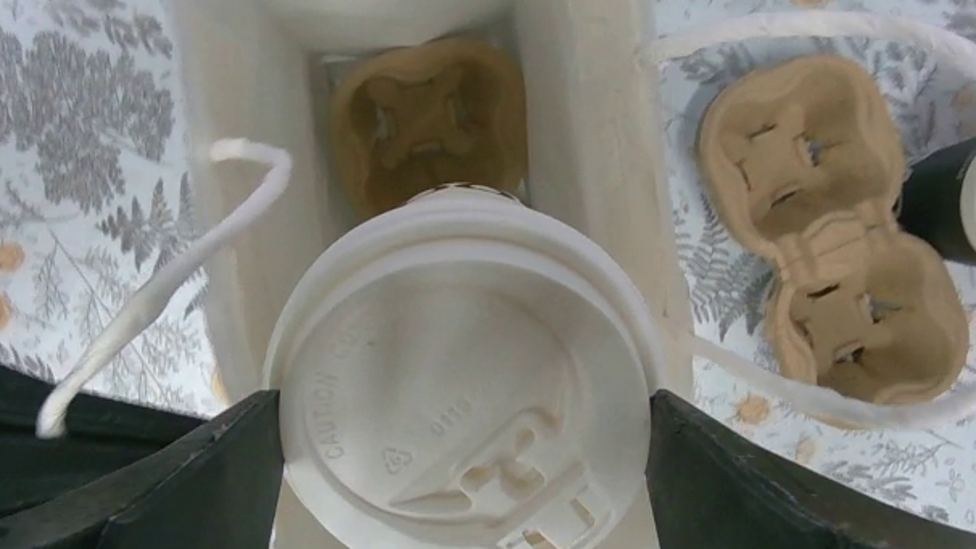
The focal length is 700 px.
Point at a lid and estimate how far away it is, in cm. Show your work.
Position in the image: (467, 363)
Edges: (309, 269), (622, 513)
Apparent span = √((622 − 309)² + (513 − 269)²) = 397 px
Real span ≈ 8.2 cm
Depth = focal length × real span ÷ apparent span = 700 × 8.2 ÷ 397 = 14.5 cm
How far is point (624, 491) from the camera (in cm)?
14.6
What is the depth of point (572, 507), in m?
0.148
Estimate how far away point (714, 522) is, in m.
0.102
